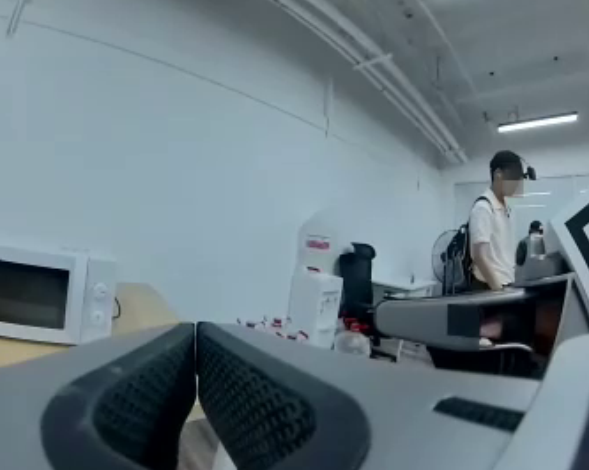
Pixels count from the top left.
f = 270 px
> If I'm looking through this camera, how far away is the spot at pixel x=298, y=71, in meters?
2.51 m
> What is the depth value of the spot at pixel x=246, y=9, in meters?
1.99 m
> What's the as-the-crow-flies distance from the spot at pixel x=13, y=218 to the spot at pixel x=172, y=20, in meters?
1.79 m
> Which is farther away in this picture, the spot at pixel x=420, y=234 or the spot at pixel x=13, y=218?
the spot at pixel x=420, y=234
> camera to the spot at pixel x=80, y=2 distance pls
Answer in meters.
0.97 m
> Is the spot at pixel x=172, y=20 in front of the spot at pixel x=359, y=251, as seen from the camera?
yes
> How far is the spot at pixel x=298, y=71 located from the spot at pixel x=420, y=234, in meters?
3.50 m
